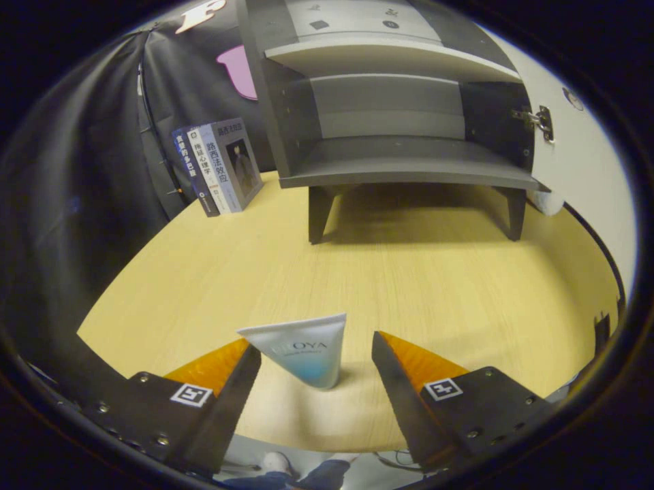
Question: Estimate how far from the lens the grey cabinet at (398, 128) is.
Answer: Measured from the camera, the grey cabinet at (398, 128) is 41.3 cm away.

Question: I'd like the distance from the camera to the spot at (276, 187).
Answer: In this image, the depth of the spot at (276, 187) is roughly 55.7 cm.

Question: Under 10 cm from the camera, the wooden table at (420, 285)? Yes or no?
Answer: No

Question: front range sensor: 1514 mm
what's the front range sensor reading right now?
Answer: the front range sensor reads 1514 mm.

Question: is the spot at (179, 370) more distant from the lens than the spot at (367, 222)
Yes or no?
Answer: No

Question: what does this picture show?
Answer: a white and blue squeeze tube stands between two gripper fingers on a light wooden table, with an open grey cabinet and some books behind it.

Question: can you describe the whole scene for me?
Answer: it's a wide fisheye view of a light wood tabletop, with a gripper's dark and orange fingers on either side of a white and blue tube. behind that there's a grey cabinet on short legs with its door open and nothing on its shelves. a few books stand upright to the left, in front of a black curtain-like backdrop.

